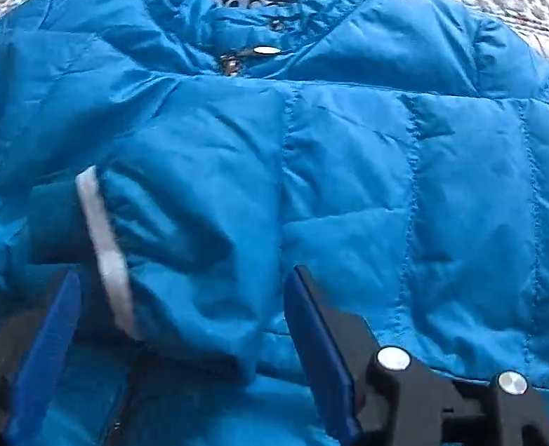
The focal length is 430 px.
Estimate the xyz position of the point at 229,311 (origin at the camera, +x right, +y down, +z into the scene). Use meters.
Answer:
(-0.016, 0.034, 0.162)

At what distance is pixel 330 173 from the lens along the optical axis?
0.208 metres

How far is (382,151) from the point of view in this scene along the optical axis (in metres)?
0.212

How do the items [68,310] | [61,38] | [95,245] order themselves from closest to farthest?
[68,310] → [95,245] → [61,38]

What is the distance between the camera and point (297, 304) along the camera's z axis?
0.111 metres

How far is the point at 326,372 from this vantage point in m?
0.088

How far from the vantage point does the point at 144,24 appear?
0.263 meters

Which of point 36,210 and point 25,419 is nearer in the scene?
point 25,419

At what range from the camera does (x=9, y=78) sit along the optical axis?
0.700 feet

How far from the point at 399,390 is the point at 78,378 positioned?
16.3 cm

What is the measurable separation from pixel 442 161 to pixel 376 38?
3.65 inches

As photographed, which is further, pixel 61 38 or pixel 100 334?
pixel 61 38

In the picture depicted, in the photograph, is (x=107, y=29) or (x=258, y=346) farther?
(x=107, y=29)

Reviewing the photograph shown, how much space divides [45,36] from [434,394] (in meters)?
0.273

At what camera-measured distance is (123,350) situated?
0.190 metres

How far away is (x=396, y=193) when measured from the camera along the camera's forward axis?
0.203m

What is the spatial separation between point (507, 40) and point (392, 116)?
0.110 meters

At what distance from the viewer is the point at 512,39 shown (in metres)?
0.236

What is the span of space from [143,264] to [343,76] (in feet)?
0.526

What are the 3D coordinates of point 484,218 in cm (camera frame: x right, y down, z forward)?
(10.0, 0.1, 18.7)

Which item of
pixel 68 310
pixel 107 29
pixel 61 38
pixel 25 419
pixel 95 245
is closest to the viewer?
pixel 25 419

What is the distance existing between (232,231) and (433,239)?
0.095 meters

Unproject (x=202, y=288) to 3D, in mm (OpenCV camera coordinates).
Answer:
(-27, 25, 163)
